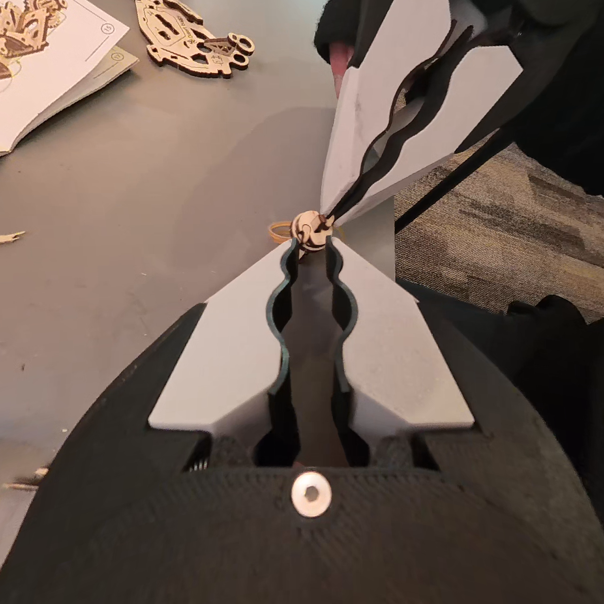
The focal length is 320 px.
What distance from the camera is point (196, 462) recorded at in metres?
0.063

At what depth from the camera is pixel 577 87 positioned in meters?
0.190

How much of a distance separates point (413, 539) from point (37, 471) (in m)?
0.133

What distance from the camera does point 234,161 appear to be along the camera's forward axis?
18.5 cm

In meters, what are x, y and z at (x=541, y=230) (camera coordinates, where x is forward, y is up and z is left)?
(1.437, 0.349, -1.137)

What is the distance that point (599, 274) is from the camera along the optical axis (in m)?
1.476

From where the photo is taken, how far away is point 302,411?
15.8cm

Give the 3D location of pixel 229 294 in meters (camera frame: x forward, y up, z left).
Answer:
(0.099, 0.003, 0.022)

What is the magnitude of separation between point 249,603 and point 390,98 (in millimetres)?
150

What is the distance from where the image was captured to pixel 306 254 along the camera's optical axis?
6.98 inches

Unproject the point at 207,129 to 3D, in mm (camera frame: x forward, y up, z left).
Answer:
(185, 106, 57)

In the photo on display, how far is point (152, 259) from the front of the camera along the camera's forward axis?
155 mm

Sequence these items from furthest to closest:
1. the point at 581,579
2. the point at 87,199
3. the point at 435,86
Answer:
the point at 87,199
the point at 435,86
the point at 581,579

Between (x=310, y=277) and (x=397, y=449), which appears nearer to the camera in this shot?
(x=397, y=449)

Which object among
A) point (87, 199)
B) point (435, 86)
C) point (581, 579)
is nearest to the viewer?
point (581, 579)

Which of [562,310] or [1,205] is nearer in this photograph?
[1,205]

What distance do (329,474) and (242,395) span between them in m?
0.025

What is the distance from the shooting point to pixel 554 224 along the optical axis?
148.4cm

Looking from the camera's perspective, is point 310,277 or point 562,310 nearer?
point 310,277

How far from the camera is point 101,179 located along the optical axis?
0.516ft

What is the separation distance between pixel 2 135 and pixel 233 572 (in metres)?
0.196
